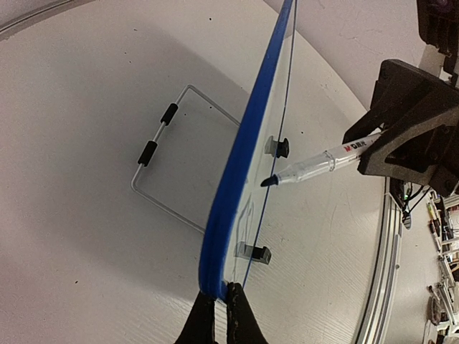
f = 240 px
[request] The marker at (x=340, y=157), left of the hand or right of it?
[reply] Right
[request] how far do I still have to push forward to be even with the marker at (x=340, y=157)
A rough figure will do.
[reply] 4cm
